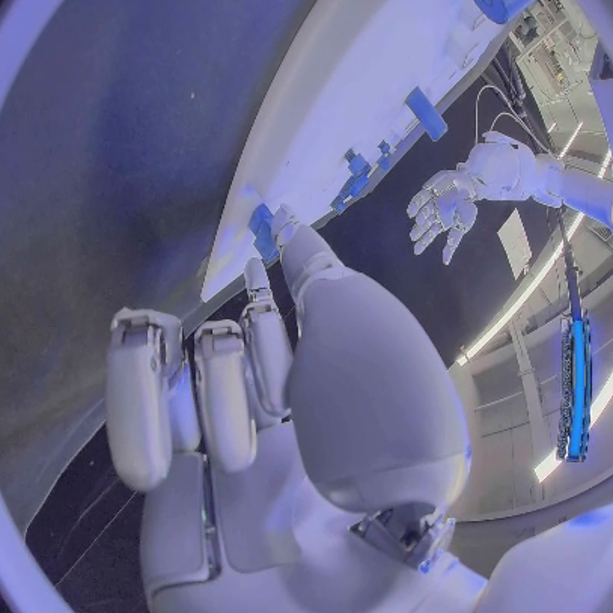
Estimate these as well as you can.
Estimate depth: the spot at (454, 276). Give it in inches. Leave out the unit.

39.7

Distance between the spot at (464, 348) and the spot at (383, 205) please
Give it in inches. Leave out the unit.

37.2

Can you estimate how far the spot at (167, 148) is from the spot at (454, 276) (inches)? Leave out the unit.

52.4

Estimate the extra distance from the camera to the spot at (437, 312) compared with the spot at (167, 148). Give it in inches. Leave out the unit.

40.9

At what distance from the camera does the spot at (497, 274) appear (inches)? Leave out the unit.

36.6

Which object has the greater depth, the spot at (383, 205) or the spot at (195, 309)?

spot at (383, 205)

